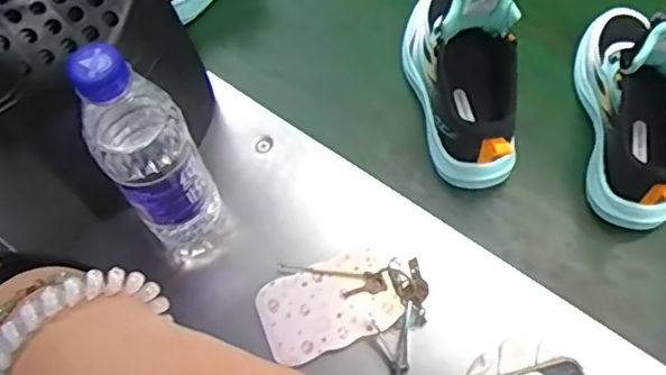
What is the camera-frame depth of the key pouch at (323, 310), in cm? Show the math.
Edge pixels: (263, 331), (391, 281)
True span across the view ≈ 11.1 cm
Apparent span = sqrt((391 - 263)^2 + (331 - 281)^2) = 137 px
Focal length ≈ 660 px
Distance = focal length * true span / apparent span = 660 * 11.1 / 137 = 53.5 cm
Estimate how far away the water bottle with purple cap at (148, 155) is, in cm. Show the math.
Edge pixels: (71, 54), (222, 247)
True span across the view ≈ 17.5 cm
Apparent span = sqrt((222 - 71)^2 + (247 - 54)^2) = 245 px
Distance = focal length * true span / apparent span = 660 * 17.5 / 245 = 47.1 cm
